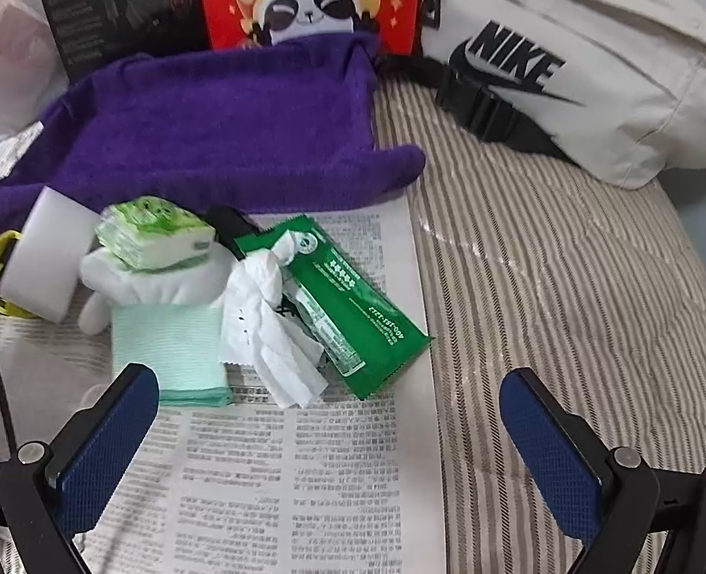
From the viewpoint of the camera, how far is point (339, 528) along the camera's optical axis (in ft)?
0.55

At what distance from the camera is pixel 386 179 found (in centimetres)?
26.2

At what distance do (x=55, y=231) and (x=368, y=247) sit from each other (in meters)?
0.21

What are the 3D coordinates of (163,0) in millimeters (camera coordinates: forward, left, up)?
(316, 203, 307)

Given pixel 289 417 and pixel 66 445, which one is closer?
pixel 66 445

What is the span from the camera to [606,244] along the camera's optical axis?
0.890 ft

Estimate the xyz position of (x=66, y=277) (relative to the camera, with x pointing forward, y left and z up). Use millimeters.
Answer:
(215, 188, 2)

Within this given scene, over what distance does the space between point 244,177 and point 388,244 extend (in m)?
0.11

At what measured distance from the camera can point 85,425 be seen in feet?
0.23

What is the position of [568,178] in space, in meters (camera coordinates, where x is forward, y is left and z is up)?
(0.312, -0.194, 0.092)

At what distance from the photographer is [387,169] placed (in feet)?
0.84

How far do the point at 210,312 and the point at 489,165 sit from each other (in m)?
0.25

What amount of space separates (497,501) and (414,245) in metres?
0.17

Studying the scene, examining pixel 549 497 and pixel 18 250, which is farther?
pixel 18 250

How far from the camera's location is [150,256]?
20.2cm

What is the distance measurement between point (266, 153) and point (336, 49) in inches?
5.81

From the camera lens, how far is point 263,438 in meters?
0.19

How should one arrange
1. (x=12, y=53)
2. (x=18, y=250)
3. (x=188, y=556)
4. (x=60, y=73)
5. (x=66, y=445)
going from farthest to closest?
(x=60, y=73) → (x=12, y=53) → (x=18, y=250) → (x=188, y=556) → (x=66, y=445)

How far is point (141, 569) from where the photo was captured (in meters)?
0.15

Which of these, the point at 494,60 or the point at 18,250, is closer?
the point at 18,250

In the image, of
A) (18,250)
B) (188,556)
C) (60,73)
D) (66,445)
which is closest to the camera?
(66,445)

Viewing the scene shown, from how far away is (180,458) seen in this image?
0.18 metres

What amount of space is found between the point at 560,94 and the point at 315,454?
0.33 meters
